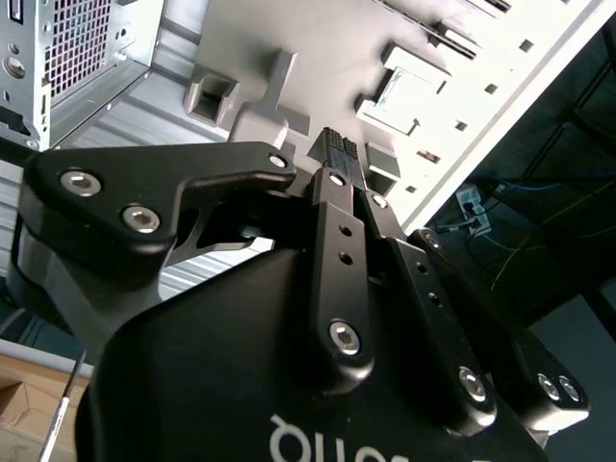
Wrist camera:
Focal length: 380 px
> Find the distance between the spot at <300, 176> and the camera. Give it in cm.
13.4
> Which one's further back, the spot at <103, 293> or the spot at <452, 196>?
spot at <452, 196>
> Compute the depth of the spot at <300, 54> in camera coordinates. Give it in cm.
31.8
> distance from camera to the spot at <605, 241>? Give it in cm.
146.6
